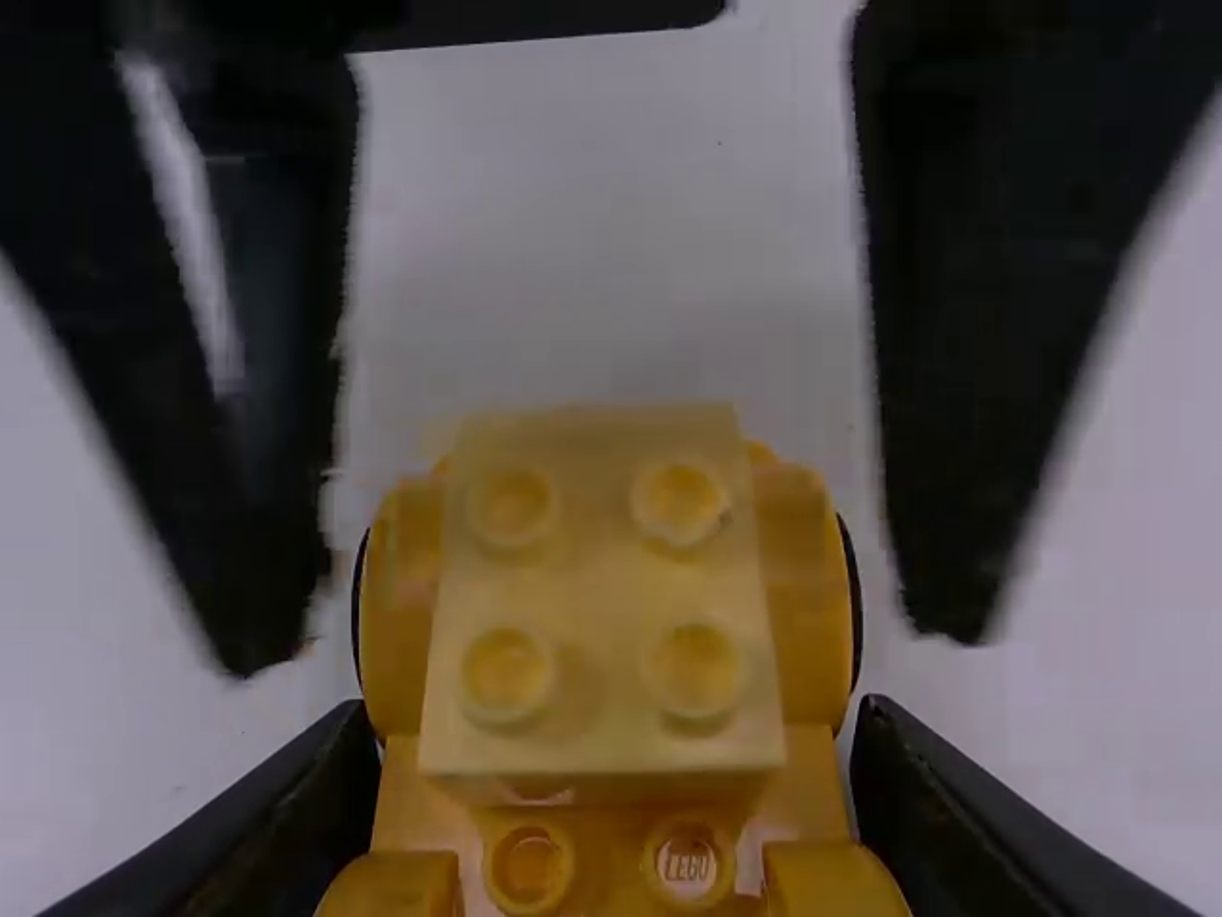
Q1. the block at column 604, row 658, width
(Unit: centimetres) A rough figure will do.
A1. 3

Q2. Find the depth of the block at column 604, row 658. (Unit: centimetres) A rough figure will do.
A2. 7

